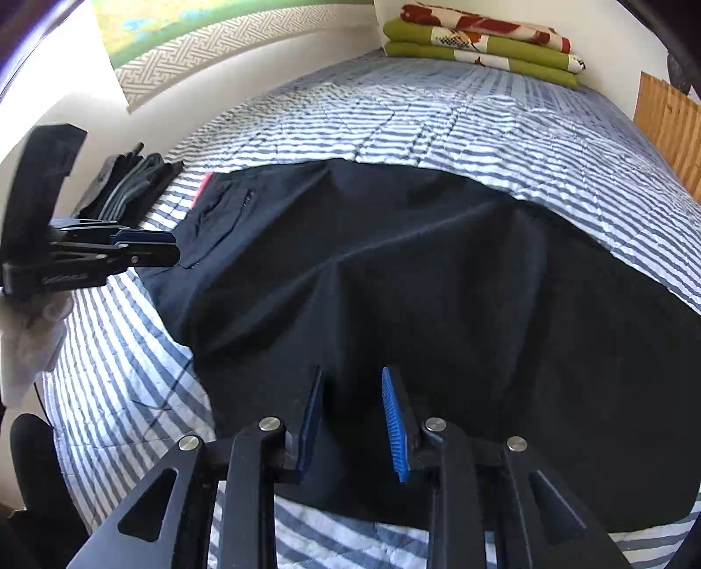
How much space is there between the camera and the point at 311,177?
24.0cm

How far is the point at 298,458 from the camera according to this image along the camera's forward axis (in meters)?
0.07

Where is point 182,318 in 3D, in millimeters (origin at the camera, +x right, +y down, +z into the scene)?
(-137, 11, 190)

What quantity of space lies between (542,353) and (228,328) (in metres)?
0.21

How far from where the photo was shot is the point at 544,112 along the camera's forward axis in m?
0.33

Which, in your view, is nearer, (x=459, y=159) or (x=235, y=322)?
(x=235, y=322)

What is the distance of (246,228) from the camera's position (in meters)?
0.23

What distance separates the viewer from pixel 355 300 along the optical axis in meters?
0.16

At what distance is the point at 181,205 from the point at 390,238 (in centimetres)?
33.5

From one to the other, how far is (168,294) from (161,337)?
0.04 metres

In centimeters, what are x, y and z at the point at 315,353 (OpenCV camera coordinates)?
(-2.1, 2.9, 15.7)

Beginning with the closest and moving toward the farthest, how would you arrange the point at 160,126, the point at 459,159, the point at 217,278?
1. the point at 217,278
2. the point at 459,159
3. the point at 160,126

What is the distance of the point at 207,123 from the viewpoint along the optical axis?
1.989ft

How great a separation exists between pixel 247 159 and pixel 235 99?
0.58 meters

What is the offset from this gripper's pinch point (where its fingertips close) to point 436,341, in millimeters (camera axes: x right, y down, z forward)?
(47, -15, 18)

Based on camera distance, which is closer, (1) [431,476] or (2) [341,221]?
(1) [431,476]

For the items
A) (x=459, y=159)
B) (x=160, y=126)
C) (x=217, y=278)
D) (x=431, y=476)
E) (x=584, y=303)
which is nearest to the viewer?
(x=431, y=476)

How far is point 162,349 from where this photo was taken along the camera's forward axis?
0.20 m

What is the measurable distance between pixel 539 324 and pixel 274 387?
0.559ft

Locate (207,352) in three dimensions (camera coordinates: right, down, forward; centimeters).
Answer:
(-10.6, 3.6, 17.8)

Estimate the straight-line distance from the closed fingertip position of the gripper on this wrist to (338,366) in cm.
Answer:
2.0

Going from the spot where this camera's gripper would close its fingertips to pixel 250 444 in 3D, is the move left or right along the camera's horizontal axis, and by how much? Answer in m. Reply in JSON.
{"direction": "left", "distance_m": 0.029}

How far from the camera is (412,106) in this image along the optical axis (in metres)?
0.37

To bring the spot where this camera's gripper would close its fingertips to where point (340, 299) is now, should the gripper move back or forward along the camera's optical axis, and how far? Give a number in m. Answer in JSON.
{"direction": "forward", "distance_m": 0.031}

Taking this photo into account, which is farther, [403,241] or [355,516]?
[403,241]

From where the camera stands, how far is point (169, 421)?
0.16m

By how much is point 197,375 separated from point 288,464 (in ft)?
0.49
